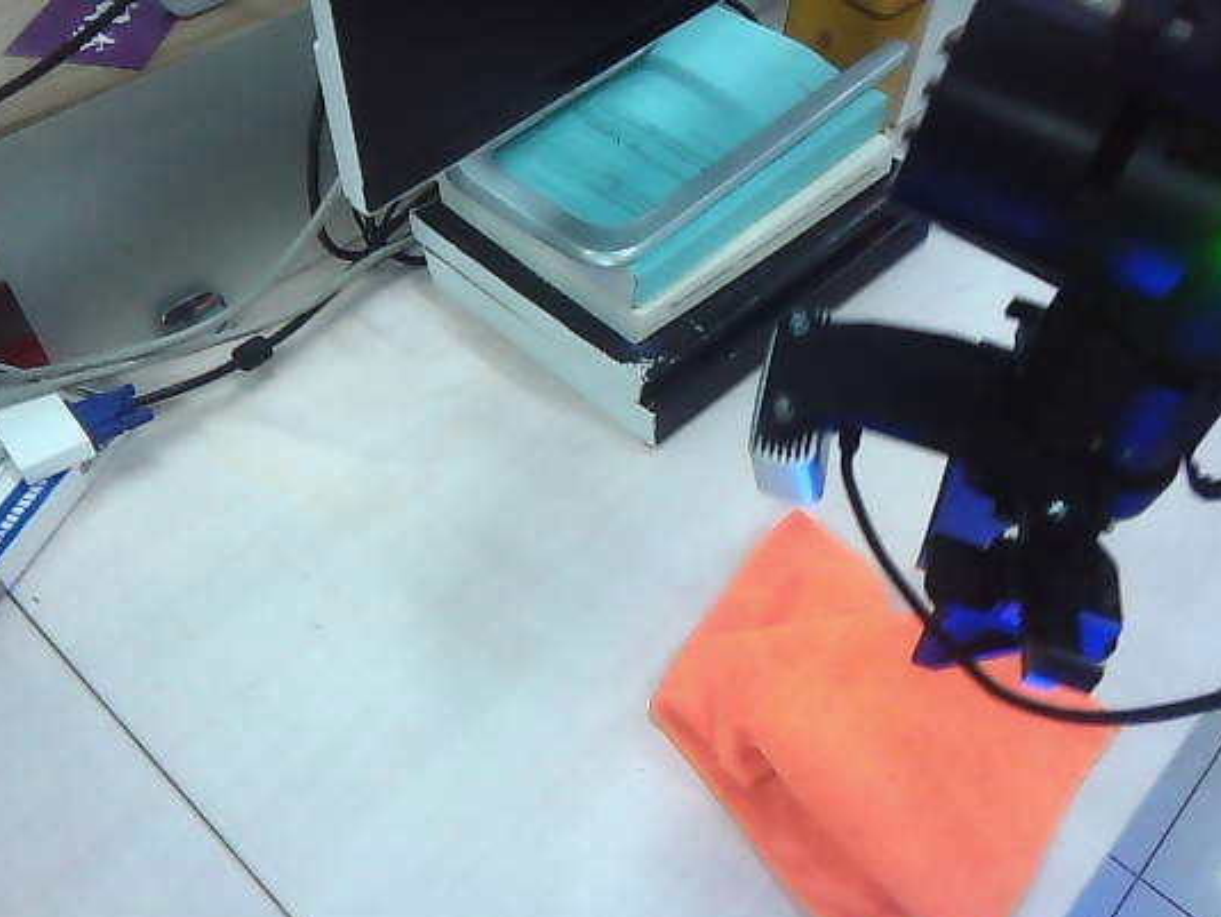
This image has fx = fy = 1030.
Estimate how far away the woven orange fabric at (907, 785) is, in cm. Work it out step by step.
Physical size: about 19.5 cm
Endpoints: (693, 636), (1033, 872)
Apparent size = sqrt((1033 - 693)^2 + (872 - 636)^2) = 414 px
Depth = focal length * physical size / apparent size = 1030 * 19.5 / 414 = 48.5 cm
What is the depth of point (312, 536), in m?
0.584
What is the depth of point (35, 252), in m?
0.565
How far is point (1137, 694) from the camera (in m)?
0.545
